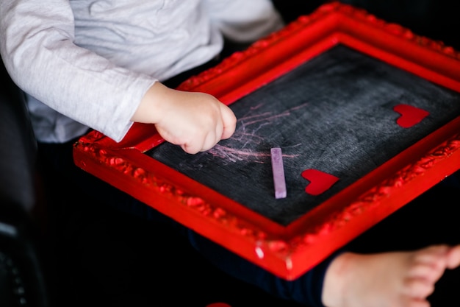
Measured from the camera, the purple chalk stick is 961 mm away.
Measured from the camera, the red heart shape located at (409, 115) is 1038 mm away.
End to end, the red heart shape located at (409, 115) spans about 40 mm.
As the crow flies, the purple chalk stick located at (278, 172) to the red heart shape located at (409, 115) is 178 mm.
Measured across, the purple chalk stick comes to 11 mm.
